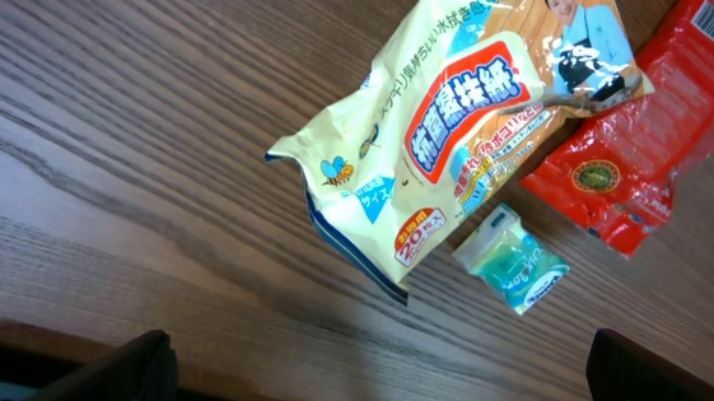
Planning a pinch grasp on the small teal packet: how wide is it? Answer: 0.044 meters, roughly.
